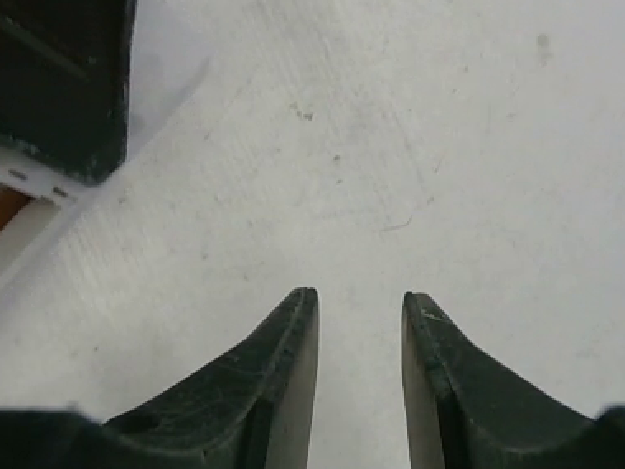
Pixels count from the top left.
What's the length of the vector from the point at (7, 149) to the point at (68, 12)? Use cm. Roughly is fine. Just about 4 centimeters.
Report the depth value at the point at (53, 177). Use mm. That's 173 millimeters.
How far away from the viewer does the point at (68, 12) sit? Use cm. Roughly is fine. I'd say 14 centimeters.
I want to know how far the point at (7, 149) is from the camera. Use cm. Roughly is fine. It's about 16 centimeters away.
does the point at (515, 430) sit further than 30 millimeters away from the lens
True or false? true
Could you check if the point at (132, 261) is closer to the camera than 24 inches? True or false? true
